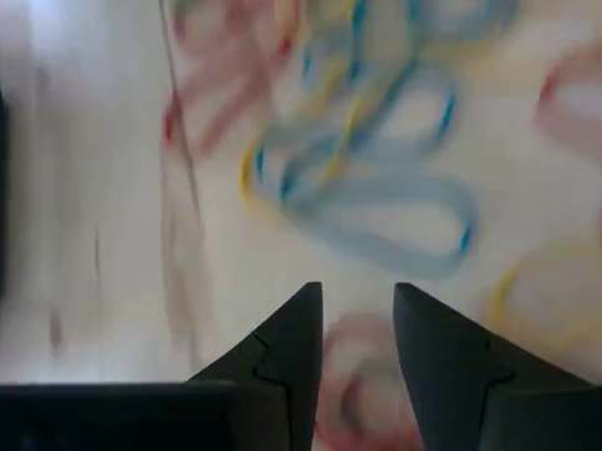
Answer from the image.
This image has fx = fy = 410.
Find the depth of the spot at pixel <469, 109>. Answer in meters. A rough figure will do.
0.14 meters or so.
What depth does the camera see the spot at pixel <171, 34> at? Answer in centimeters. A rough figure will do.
It's about 20 centimeters away.
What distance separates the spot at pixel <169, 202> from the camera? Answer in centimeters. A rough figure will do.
18 centimeters or so.
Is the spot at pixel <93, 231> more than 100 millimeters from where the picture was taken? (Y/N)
Y
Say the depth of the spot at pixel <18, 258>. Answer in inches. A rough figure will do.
It's about 8 inches away.
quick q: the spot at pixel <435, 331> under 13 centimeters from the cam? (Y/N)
Y
